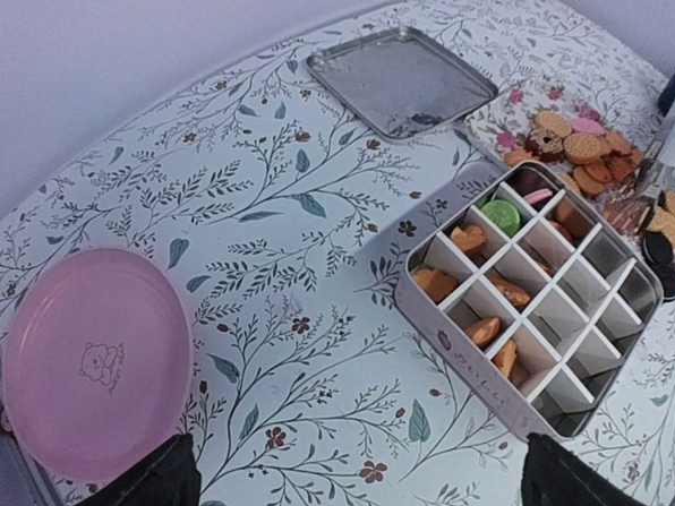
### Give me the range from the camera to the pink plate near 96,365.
268 millimetres

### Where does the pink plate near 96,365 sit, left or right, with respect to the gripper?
left

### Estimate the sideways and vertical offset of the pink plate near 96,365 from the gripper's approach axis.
left: 222 millimetres; down: 103 millimetres

